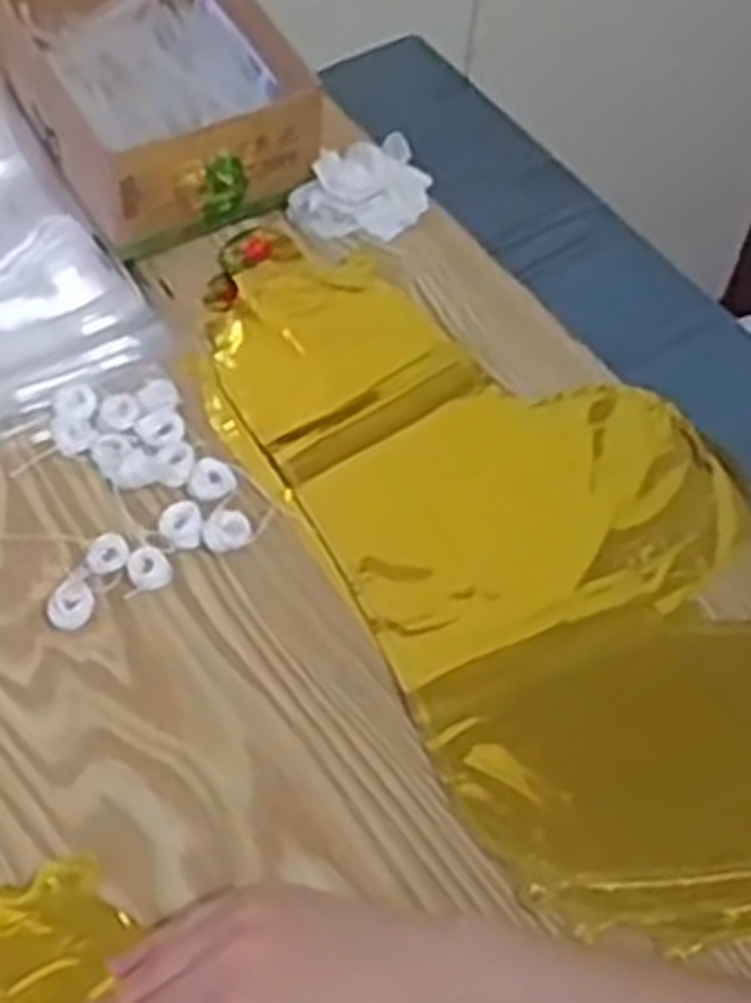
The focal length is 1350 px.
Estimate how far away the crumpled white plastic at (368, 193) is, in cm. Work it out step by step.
Endpoints: (288, 197), (429, 197)
True size: about 7.6 cm
Size in the image = 429 - 288 = 141 px
Depth = focal length * true size / size in the image = 1350 * 7.6 / 141 = 72.8 cm
